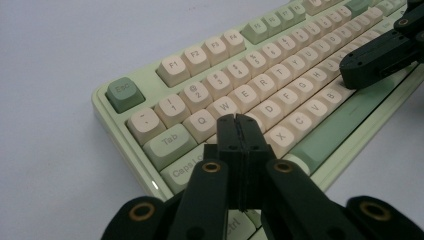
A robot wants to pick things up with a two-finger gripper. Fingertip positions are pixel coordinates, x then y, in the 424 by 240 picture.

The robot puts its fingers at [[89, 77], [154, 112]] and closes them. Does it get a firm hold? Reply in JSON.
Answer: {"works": false, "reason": "slips"}

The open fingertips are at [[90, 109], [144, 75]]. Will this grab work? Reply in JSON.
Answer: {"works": true}

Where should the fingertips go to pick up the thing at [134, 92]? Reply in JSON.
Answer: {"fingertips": [[93, 110], [144, 77]]}

